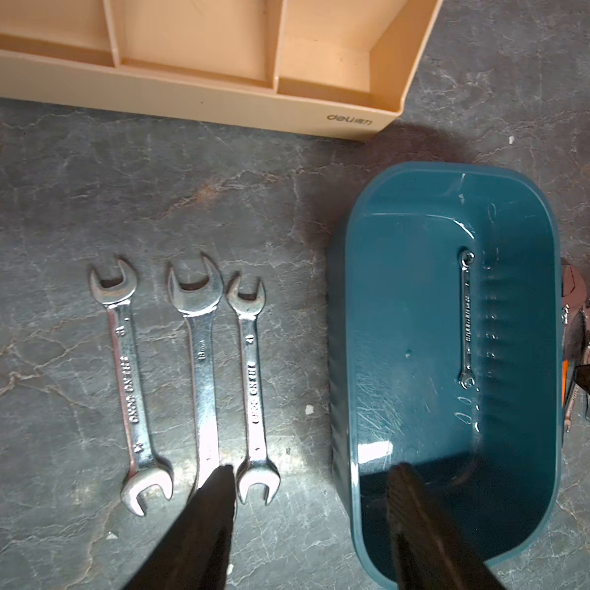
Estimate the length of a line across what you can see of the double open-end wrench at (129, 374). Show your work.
Actual size ≈ 12.3 cm
Edges: (116, 284), (146, 489)
Size in pixels = √((146 − 116)² + (489 − 284)²) = 207 px
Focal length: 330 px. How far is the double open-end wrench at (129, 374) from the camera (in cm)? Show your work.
Depth = focal length × actual size / size in pixels = 330 × 12.3 / 207 = 19.6 cm
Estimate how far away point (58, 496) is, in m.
0.20
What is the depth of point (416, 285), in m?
0.27
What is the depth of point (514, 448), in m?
0.27
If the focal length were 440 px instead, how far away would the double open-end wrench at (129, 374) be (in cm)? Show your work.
Depth = focal length × actual size / size in pixels = 440 × 12.3 / 207 = 26.1 cm
